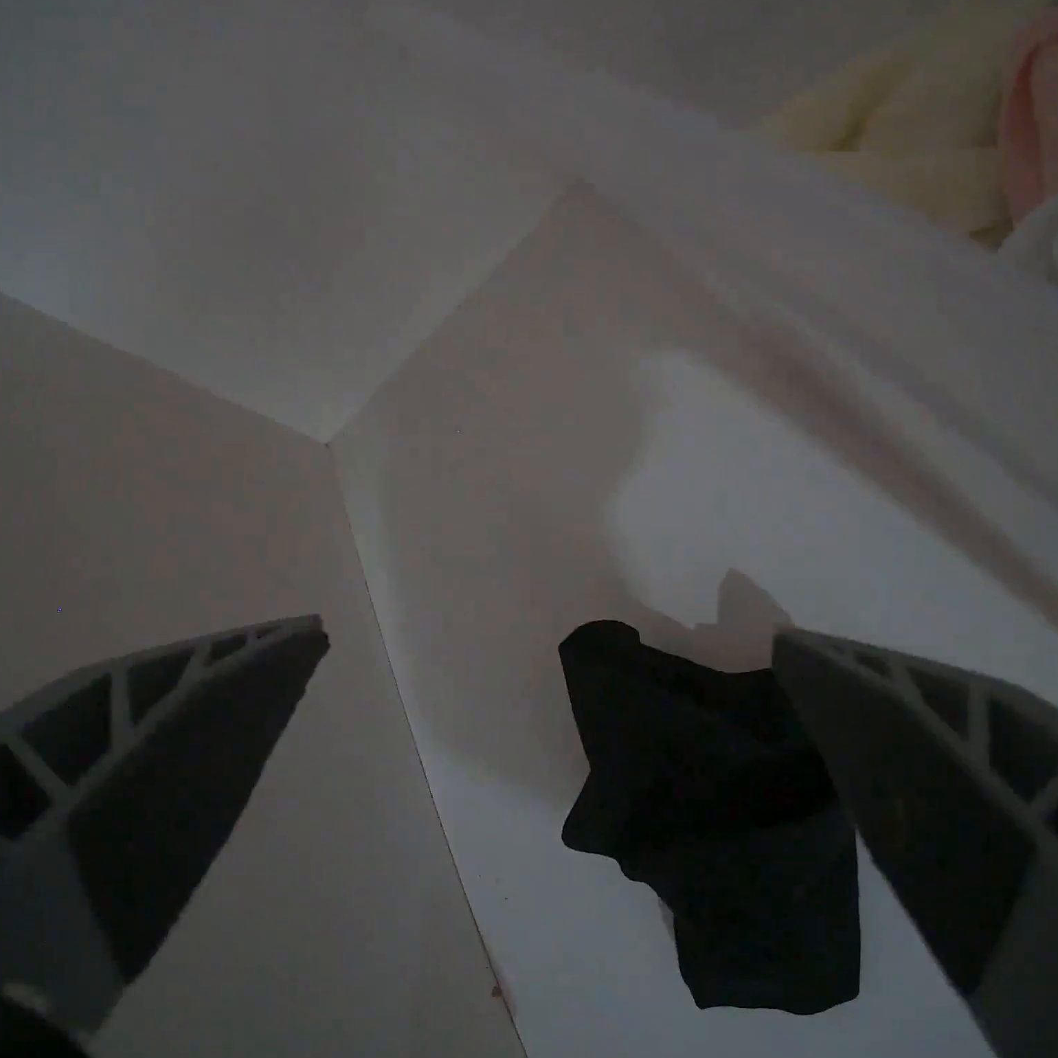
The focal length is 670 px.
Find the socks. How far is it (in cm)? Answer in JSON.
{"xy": [711, 813], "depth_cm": 23.2}
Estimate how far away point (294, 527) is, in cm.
42.7
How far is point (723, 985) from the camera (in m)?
0.221
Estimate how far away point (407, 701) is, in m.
0.388
